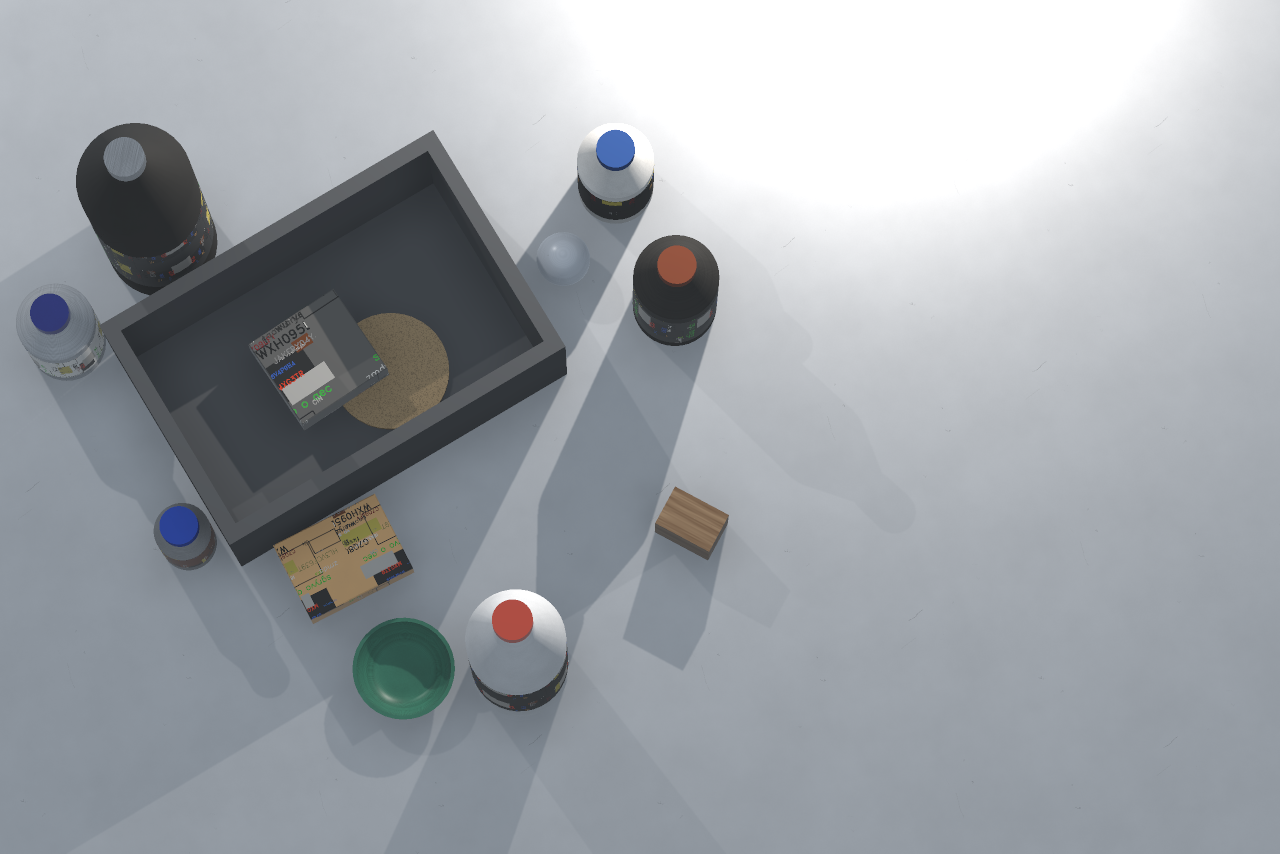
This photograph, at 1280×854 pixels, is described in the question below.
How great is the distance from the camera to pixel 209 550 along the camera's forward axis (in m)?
3.891

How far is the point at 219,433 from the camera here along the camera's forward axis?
3938 millimetres

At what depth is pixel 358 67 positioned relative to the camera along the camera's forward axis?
3.991 metres

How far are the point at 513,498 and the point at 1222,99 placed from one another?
65.5 centimetres

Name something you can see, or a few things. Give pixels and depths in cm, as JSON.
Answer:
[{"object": "bottle", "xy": [145, 205], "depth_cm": 370.5}, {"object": "box", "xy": [343, 558], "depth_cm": 389.8}]

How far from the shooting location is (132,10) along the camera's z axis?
399.9 cm

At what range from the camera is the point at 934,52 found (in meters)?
3.995

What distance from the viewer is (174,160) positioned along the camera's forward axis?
12.205ft

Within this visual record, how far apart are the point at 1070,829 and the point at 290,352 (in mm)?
719

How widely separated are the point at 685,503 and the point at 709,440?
0.078m

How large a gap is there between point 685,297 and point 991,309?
27.9cm

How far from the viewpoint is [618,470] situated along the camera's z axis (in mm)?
3938

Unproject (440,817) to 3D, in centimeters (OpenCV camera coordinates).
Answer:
(-15.6, 30.6, 389.1)

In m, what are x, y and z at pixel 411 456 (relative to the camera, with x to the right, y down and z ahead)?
(-0.179, 0.023, 3.897)

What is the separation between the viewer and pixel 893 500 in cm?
393.4
